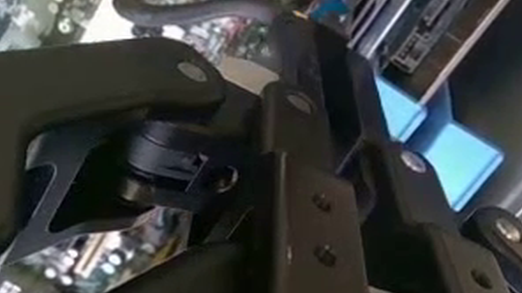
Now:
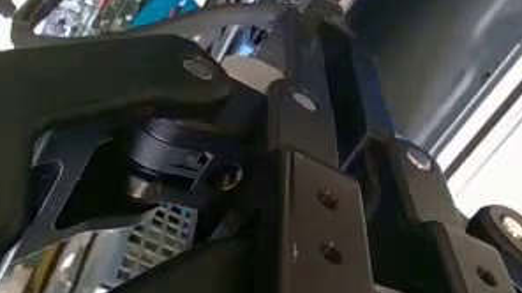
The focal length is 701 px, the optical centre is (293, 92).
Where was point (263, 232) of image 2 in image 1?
on the gripper
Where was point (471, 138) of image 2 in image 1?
out of view
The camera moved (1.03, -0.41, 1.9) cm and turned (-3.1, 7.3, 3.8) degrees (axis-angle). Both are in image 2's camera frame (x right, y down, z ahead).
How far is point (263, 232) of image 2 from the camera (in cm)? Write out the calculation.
Same point in image 1: it moves with the camera, so can't triangulate
Estimated depth ≈ 8.8 cm
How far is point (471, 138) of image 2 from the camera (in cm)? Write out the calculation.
Same point in image 1: out of view, so can't triangulate
Estimated depth ≈ 20.1 cm
